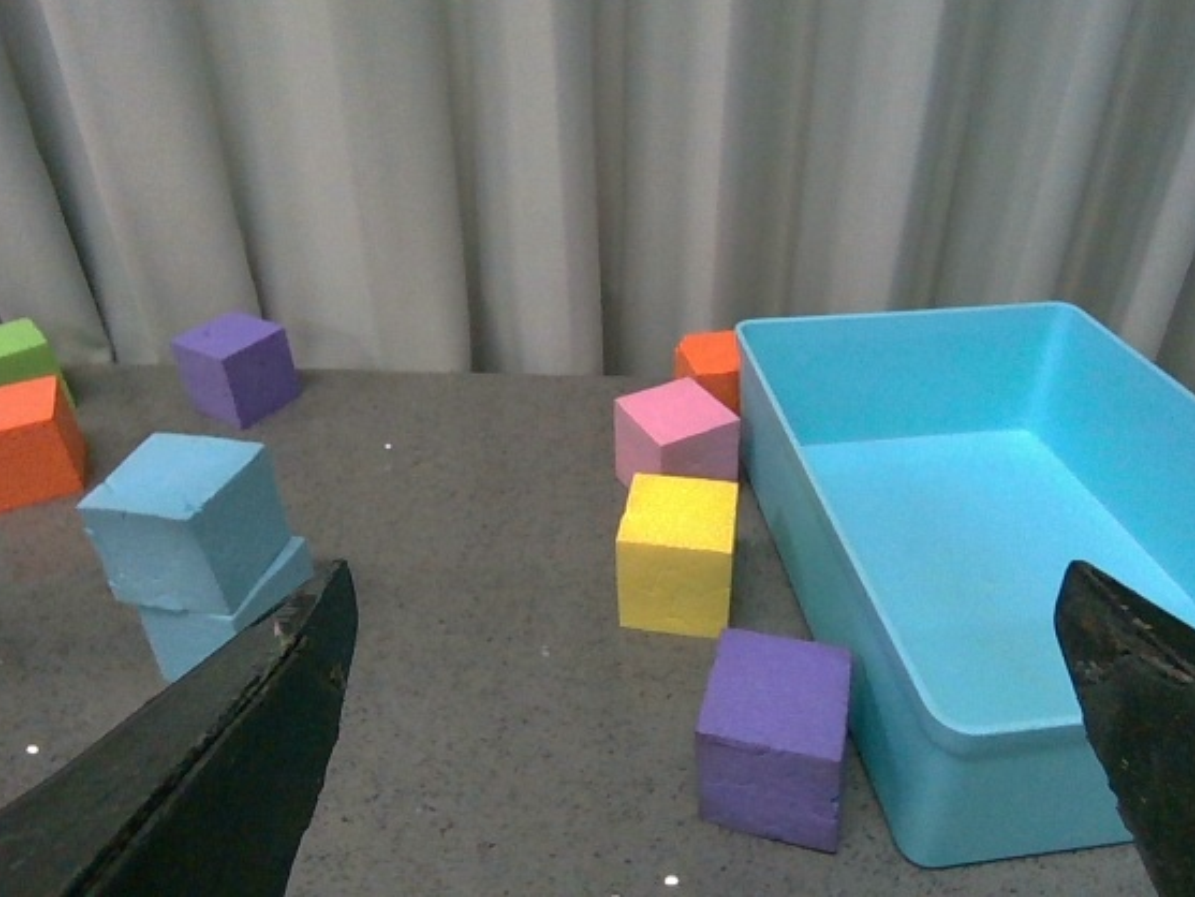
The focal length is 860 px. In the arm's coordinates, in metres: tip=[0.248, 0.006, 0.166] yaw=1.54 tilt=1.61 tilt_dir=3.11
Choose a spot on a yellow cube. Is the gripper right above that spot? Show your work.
Yellow cube: pixel (676, 533)
Going straight down, the gripper lands: below the image
Offset right in the image ≈ 0.015 m
Offset up in the image ≈ 0.270 m
Image right, in the arm's axes = (cos(yaw), sin(yaw)) = (cos(1.54), sin(1.54)) = (0.031, 1.000)
Image up, in the arm's axes = (-sin(yaw), cos(yaw)) = (-1.000, 0.031)
Move = offset right × image right + offset up × image up = 0.015 × (0.031, 1.000) + 0.270 × (-1.000, 0.031) = (-0.270, 0.023) m
Goal = tip + move = (0.248, 0.006) + (-0.270, 0.023) = (-0.022, 0.029) m
Distance to move = √((-0.270)² + 0.023²) = 0.271 m
Lined up (within 0.02 m)? 0.271 ≥ 0.02, so no
